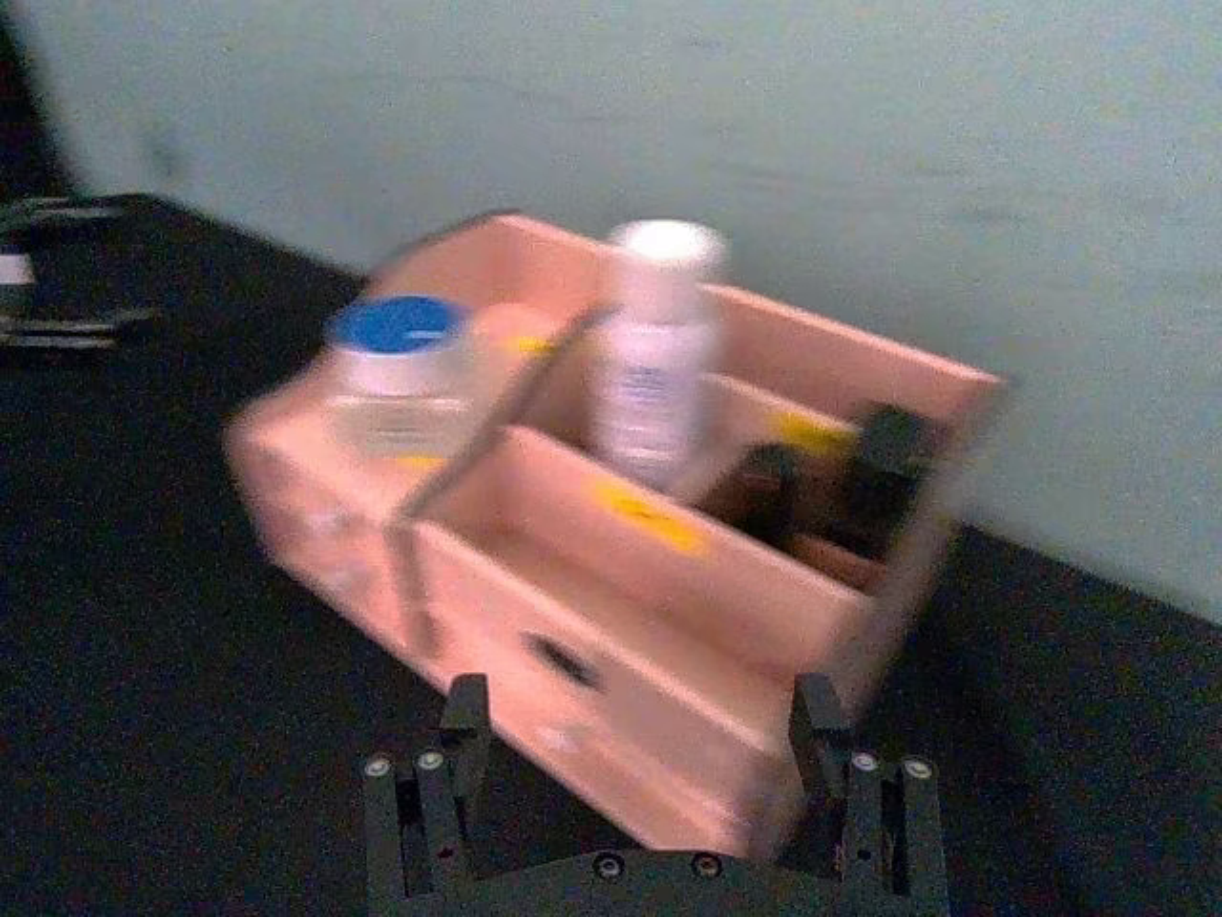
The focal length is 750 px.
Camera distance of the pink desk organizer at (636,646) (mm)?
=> 307
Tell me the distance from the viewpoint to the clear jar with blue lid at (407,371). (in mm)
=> 306
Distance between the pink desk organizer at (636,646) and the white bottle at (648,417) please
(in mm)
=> 94
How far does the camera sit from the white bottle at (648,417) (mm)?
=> 290
